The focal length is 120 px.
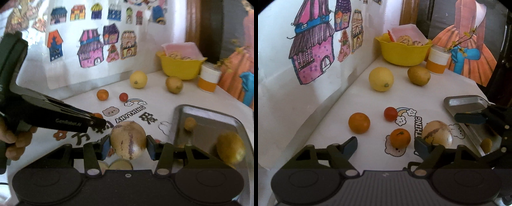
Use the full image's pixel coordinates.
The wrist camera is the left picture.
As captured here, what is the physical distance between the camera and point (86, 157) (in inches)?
2.73

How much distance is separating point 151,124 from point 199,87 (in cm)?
29.8

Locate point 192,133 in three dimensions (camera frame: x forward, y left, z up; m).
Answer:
(0.213, -0.130, -0.049)

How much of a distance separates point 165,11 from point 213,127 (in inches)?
20.44

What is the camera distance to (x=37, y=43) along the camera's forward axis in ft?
0.619

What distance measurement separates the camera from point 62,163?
57 mm

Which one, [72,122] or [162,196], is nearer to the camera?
[162,196]

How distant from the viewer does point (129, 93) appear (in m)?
0.345

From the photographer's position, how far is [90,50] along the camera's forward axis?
0.939 ft

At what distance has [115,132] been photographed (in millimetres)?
127

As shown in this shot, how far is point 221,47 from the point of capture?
47.1 cm

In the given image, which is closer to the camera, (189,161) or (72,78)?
(189,161)

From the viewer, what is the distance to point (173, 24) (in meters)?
0.459

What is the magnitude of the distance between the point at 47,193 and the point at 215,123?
0.317m

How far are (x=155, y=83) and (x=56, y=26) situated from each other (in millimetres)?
364

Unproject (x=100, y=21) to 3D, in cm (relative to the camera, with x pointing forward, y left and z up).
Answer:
(25.1, 7.5, 24.0)

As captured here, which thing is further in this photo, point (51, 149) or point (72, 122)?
point (51, 149)
